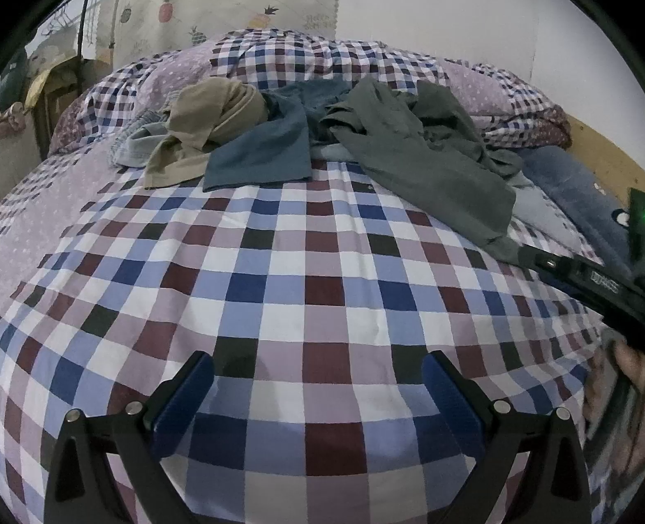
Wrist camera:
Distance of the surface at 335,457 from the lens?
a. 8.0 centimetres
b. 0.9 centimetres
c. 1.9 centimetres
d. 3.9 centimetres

a

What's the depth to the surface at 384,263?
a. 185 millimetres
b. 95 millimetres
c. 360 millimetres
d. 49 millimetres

a

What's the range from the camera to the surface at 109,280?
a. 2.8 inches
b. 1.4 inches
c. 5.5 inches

c

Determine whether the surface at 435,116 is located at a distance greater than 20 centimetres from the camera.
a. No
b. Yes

b

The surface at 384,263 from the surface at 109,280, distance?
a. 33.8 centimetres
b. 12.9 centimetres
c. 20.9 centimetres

c

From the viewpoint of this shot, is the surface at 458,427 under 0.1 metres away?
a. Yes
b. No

a

